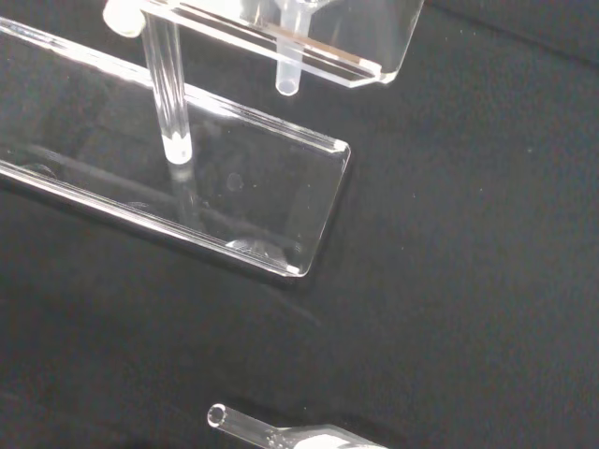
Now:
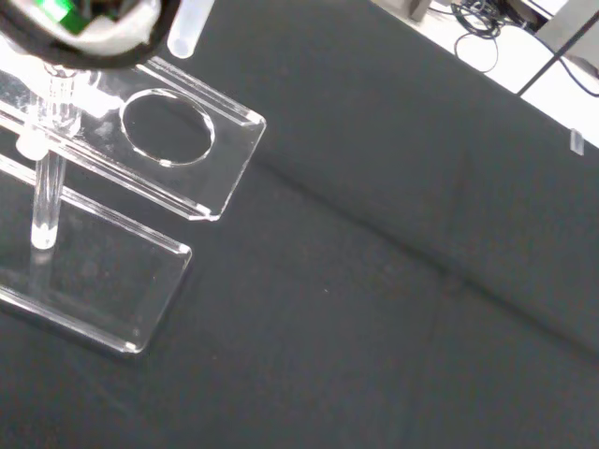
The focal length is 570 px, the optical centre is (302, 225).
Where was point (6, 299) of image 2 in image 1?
[152, 227]
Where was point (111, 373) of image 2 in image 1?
[278, 301]
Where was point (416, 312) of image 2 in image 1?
out of view
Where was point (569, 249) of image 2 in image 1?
out of view
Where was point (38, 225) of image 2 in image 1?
[169, 136]
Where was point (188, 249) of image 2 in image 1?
[345, 145]
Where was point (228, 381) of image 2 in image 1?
[416, 300]
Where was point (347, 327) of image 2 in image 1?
[564, 221]
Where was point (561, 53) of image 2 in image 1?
out of view
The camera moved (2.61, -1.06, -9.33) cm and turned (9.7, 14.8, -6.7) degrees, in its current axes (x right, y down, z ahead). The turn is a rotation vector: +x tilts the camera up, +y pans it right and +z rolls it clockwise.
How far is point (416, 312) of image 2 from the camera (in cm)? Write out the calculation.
In image 1: out of view, so can't triangulate
Estimated depth ≈ 53.8 cm
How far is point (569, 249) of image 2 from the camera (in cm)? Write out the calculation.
In image 1: out of view, so can't triangulate
Estimated depth ≈ 67.7 cm
